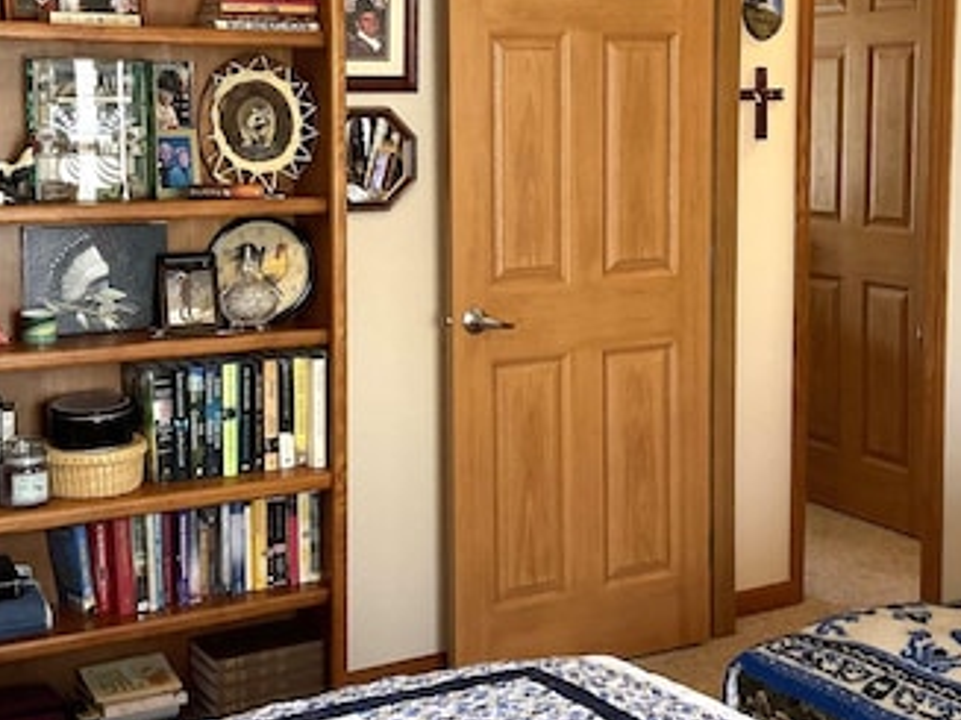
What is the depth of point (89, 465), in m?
3.264
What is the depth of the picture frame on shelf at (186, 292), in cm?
348.8
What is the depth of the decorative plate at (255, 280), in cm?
358.2
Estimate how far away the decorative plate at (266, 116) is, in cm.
352.3
